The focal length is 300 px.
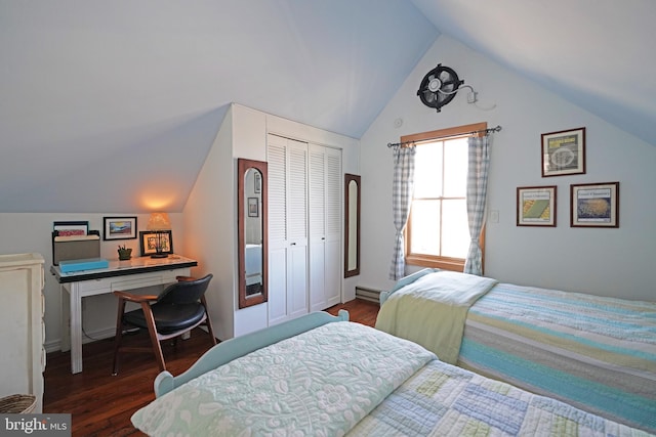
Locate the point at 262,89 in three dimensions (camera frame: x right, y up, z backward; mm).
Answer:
(-595, 1181, -2754)

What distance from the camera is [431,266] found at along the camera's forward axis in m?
3.63

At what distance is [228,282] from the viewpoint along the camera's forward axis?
2865 millimetres

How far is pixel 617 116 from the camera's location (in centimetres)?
231

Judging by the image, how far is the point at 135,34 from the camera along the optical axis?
1898 mm

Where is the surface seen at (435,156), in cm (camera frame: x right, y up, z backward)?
(132, 77, -370)

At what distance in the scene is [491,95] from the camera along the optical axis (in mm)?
3182

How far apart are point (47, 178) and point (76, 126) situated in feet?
2.03

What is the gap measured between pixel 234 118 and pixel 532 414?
2791 millimetres

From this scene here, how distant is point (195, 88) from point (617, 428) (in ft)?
9.75

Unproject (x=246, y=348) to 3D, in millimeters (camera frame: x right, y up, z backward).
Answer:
(-373, -595, -1377)

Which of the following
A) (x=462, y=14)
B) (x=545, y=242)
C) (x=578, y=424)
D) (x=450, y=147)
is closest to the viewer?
(x=578, y=424)

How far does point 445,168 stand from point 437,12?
5.25 ft

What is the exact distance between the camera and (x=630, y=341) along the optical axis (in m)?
1.54

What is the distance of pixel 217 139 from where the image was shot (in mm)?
2920

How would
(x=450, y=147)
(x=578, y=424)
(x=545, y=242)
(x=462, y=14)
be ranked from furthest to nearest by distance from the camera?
(x=450, y=147) → (x=545, y=242) → (x=462, y=14) → (x=578, y=424)

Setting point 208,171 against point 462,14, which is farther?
point 208,171

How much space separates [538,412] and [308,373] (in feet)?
2.57

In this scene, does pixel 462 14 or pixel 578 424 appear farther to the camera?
pixel 462 14

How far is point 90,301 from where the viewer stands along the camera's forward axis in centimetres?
295

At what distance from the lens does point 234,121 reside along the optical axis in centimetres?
274

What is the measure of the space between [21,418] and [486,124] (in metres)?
4.16
